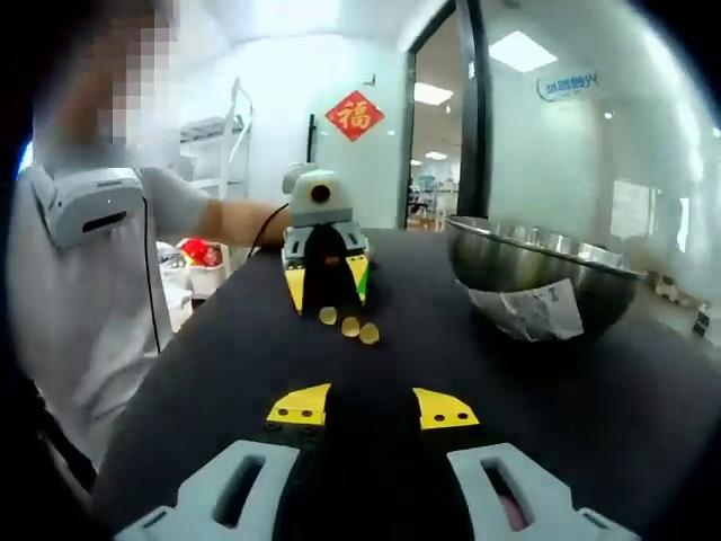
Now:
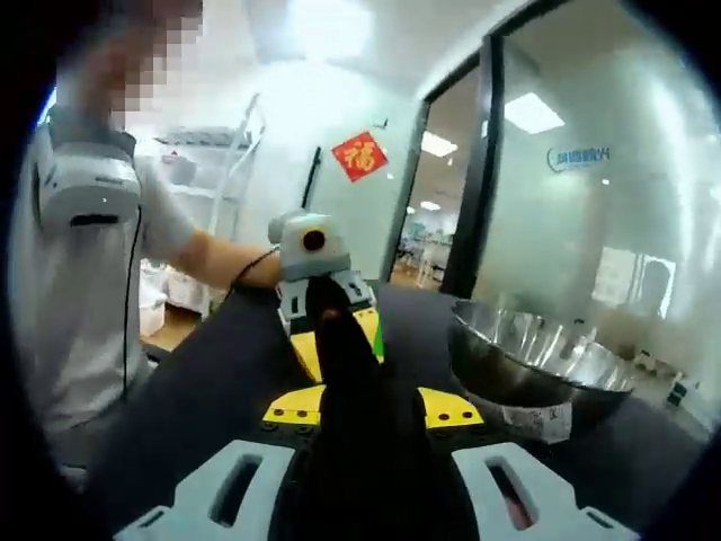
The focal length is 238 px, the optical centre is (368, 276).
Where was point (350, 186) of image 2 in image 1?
[351, 146]
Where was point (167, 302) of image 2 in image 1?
[193, 298]
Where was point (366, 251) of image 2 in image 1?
[377, 208]
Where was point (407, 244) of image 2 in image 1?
[419, 196]
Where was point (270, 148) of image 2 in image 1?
[264, 124]
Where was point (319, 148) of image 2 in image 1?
[312, 115]
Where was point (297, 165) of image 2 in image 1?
[294, 135]
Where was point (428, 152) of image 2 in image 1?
[424, 102]
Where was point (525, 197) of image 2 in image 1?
[522, 131]
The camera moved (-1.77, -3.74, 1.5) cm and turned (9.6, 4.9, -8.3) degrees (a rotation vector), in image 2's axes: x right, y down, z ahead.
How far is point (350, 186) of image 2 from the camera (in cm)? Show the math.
Same point in image 1: (351, 146)
Lens distortion: too large to triangulate
Estimated depth ≈ 176.7 cm
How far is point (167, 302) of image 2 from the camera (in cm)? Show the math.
Same point in image 1: (193, 298)
Lens distortion: too large to triangulate
Estimated depth ≈ 136.9 cm
